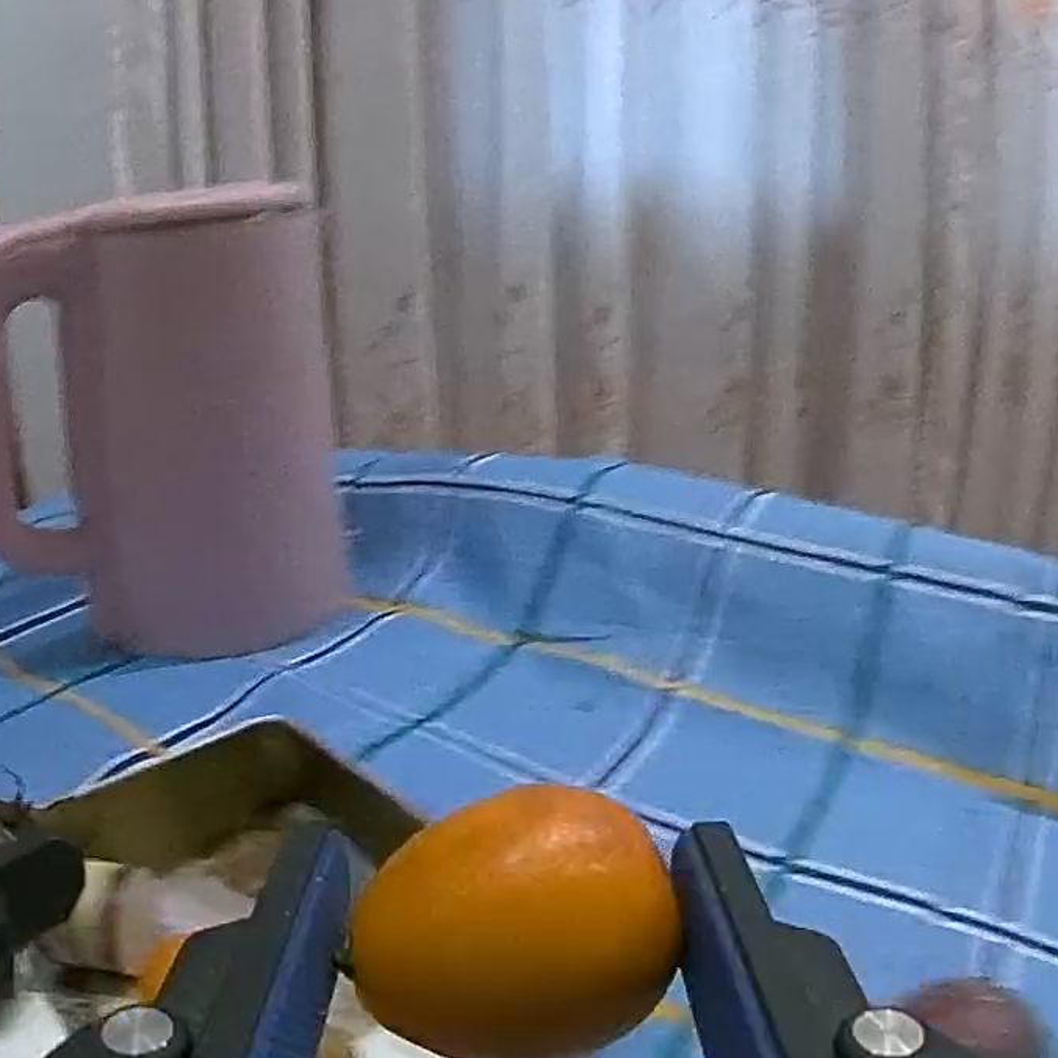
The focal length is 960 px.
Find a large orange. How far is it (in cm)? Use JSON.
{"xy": [521, 930], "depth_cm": 10.0}
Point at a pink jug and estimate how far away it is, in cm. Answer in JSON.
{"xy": [191, 323], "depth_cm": 39.0}
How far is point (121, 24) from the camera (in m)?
0.78
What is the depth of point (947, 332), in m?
1.34
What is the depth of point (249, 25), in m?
0.83
